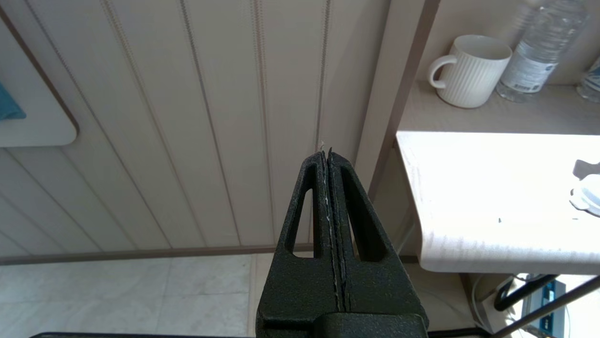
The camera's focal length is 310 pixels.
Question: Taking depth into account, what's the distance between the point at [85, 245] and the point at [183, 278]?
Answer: 38.9cm.

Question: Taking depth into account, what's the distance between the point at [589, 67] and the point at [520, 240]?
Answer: 45.6cm.

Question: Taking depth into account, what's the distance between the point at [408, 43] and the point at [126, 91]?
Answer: 57.9cm.

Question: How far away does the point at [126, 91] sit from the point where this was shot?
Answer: 67.0cm.

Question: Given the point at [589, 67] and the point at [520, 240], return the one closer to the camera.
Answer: The point at [520, 240].

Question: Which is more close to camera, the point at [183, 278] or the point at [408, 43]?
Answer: The point at [408, 43].

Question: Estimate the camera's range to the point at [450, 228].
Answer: 40.4cm.

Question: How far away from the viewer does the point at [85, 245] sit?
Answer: 113.8cm.

